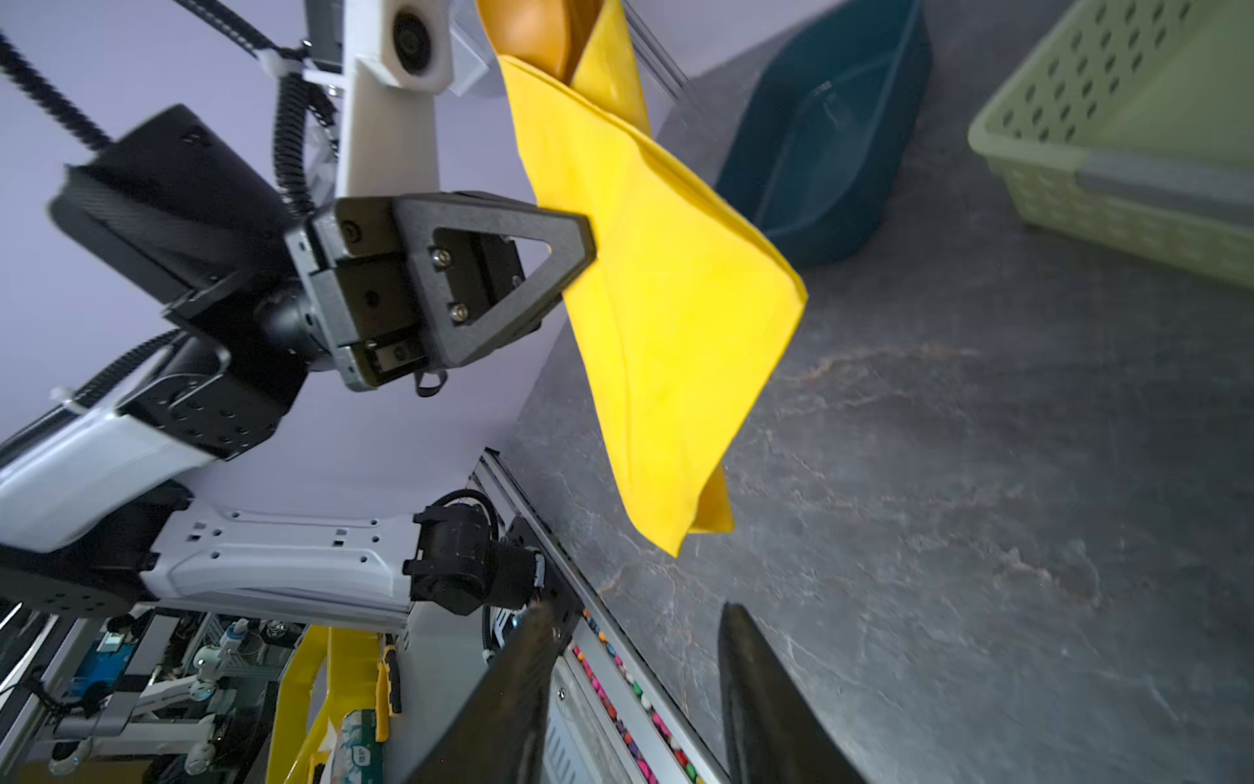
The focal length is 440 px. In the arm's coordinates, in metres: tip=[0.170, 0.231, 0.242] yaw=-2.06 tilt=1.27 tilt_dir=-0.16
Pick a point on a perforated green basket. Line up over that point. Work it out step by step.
Perforated green basket: pixel (1112, 134)
Where the gripper would land: (959, 690)
Gap right in the picture ≈ 0.192 m
Gap up in the picture ≈ 0.255 m
Picture right, in the arm's axes = (cos(yaw), sin(yaw)) = (cos(-2.06), sin(-2.06)) = (-0.470, -0.883)
Picture up, in the arm's axes = (-sin(yaw), cos(yaw)) = (0.883, -0.470)
Move = gap right · picture right + gap up · picture up = 0.192 · (-0.470, -0.883) + 0.255 · (0.883, -0.470) = (0.135, -0.289) m
New position = tip + move = (0.170, 0.231) + (0.135, -0.289) = (0.305, -0.058) m
Length of the move = √(0.135² + (-0.289)²) = 0.319 m
Already lined up (within 0.02 m)? 0.319 ≥ 0.02, so no
